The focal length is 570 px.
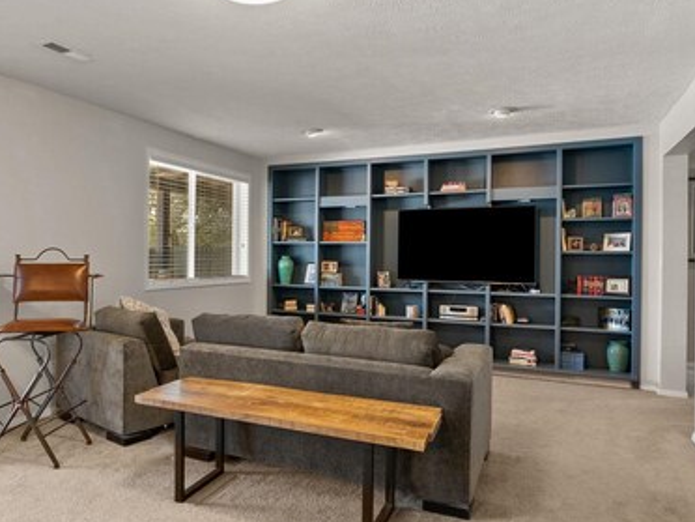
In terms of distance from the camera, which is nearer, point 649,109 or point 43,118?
point 43,118

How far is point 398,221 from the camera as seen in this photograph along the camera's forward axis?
21.0 feet

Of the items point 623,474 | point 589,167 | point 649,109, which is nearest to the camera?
point 623,474

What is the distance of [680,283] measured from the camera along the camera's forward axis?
5361 millimetres

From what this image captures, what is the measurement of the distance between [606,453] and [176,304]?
12.0 feet

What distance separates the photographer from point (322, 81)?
3.87 meters

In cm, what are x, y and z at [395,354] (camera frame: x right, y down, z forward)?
(21, 45, 280)

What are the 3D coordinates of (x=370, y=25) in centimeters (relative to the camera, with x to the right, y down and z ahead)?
(10, -122, 296)

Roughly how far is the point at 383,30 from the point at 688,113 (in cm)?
245

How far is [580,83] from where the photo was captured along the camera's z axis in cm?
412

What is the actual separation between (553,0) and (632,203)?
10.9 feet

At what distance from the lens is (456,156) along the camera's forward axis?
20.1 ft

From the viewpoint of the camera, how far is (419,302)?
6.51 meters

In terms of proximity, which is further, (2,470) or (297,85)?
(297,85)

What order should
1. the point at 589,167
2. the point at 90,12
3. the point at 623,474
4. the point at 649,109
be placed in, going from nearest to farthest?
1. the point at 90,12
2. the point at 623,474
3. the point at 649,109
4. the point at 589,167

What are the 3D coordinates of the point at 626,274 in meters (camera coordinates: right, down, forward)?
(2.61, 0.12, 5.88)

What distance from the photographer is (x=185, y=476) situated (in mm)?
2913

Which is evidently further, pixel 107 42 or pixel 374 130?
pixel 374 130

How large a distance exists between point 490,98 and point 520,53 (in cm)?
98

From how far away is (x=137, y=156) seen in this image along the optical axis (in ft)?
15.4

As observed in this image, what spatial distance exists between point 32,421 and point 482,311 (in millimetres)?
4533

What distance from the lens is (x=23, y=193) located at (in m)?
3.59

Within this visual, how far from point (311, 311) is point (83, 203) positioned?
339 cm
